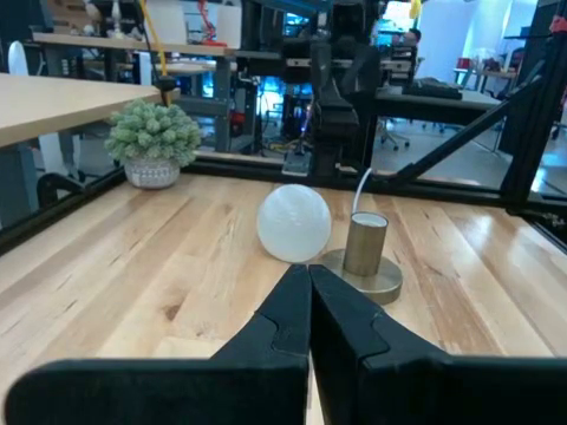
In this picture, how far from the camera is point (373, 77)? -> Estimated at 524 mm.
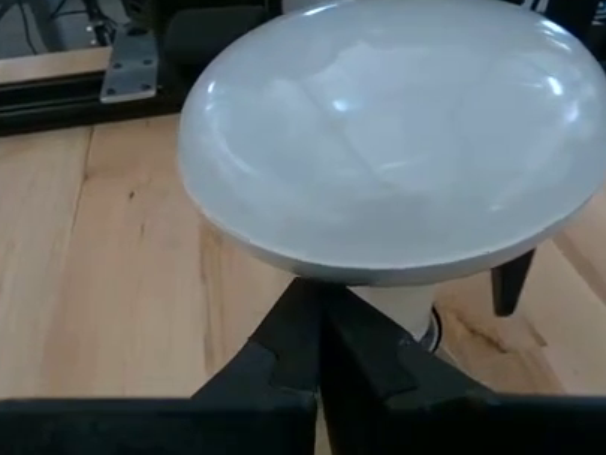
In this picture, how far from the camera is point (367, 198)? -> Estimated at 87 mm.
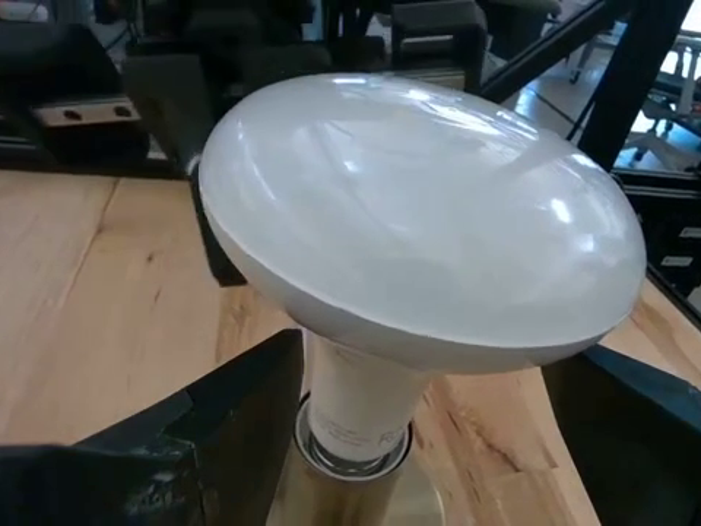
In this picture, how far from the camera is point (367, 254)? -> Estimated at 66 mm.
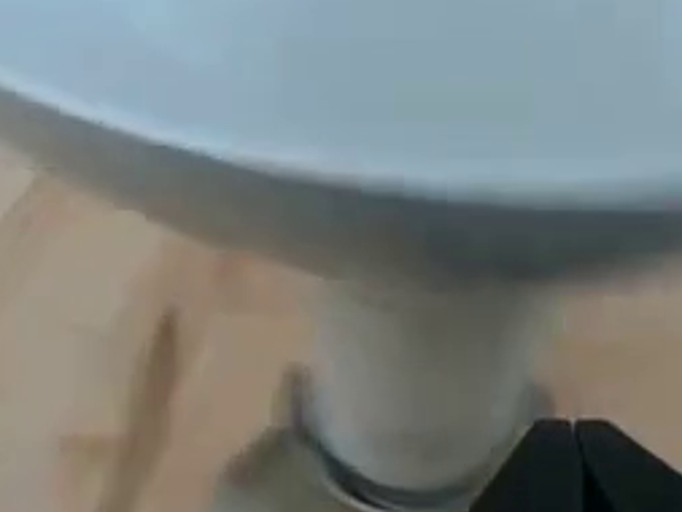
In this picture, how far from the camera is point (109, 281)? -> Estimated at 261 mm.
